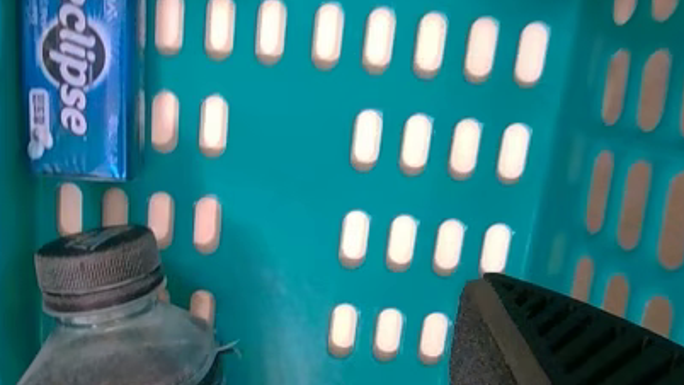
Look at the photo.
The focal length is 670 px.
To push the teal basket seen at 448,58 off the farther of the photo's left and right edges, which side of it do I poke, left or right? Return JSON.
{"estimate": "right"}
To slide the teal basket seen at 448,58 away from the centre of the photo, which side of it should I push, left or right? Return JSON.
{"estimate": "left"}
